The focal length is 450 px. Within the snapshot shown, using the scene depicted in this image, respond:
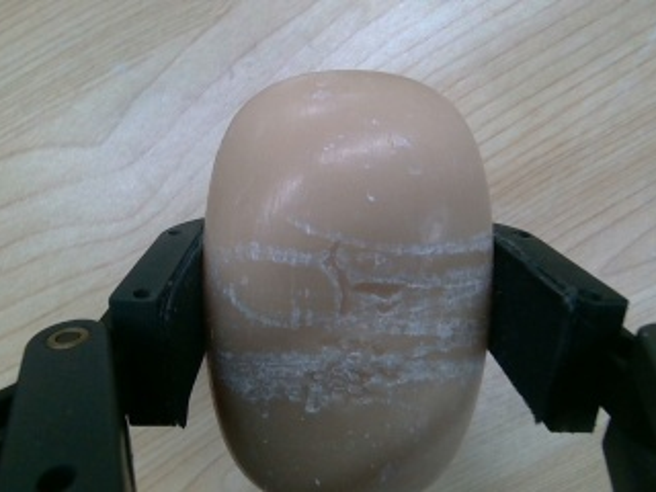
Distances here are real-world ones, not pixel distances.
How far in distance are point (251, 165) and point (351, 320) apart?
2.9cm

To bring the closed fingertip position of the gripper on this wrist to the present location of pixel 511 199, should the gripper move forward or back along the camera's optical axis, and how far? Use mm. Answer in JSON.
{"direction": "forward", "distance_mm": 31}

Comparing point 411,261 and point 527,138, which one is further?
point 527,138

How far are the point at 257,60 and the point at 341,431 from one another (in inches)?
4.32

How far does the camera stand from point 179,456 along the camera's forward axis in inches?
5.79

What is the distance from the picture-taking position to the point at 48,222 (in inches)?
5.39

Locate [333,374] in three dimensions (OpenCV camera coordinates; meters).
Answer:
(0.001, 0.020, 0.071)

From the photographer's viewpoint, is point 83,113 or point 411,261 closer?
point 411,261

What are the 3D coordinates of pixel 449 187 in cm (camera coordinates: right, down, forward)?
(1.9, -0.9, 7.1)

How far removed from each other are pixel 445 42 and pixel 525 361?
0.103 m

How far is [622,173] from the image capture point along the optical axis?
0.146 meters

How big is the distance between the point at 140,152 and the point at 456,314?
110 millimetres

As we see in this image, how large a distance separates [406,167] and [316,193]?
0.047ft

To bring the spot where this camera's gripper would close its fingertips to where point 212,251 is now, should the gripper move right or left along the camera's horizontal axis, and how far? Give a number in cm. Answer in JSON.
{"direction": "left", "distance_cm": 2.1}

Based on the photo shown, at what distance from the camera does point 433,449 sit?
0.080 m

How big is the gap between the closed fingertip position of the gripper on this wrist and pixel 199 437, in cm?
8.0

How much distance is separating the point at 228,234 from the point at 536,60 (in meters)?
0.119

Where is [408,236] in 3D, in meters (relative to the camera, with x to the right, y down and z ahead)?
(0.012, -0.001, 0.068)

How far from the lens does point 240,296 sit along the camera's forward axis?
0.070m

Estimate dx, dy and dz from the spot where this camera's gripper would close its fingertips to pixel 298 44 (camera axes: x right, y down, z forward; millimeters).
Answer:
(-11, -69, 21)

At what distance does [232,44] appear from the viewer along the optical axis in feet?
0.441

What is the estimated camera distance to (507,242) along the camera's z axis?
83 mm

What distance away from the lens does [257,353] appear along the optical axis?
0.071 metres

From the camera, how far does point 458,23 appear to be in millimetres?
137

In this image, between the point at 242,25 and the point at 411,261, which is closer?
the point at 411,261
